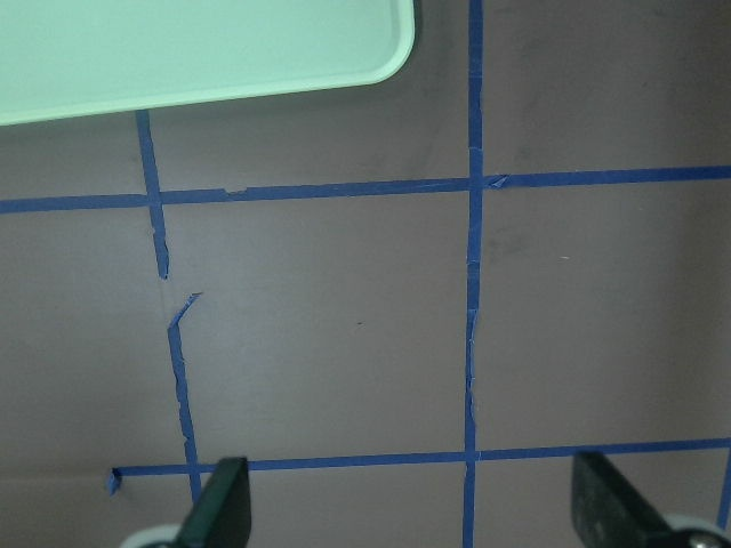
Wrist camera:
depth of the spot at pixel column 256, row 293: 16.7 in
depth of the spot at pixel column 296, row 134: 15.3 in
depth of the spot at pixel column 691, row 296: 17.0 in
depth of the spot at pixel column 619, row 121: 15.4 in
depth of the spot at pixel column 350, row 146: 15.5 in
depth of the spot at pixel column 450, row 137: 15.5 in
